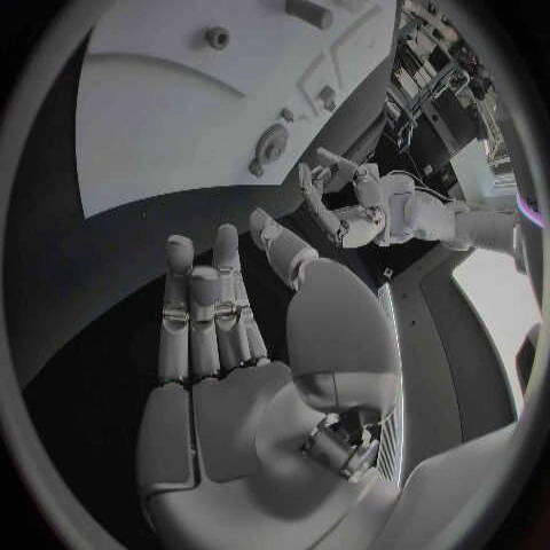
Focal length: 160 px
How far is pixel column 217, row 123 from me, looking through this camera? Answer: 5.1 inches, roughly.
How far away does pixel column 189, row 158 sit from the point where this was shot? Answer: Its depth is about 5.5 inches.
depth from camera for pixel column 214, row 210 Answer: Somewhere near 10.6 inches.
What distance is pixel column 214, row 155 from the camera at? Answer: About 6.4 inches.
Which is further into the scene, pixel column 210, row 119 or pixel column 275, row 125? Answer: Pixel column 275, row 125 is the farther one.
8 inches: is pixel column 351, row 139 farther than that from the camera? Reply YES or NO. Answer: YES.
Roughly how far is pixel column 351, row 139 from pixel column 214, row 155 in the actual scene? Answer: Close to 23.6 inches.
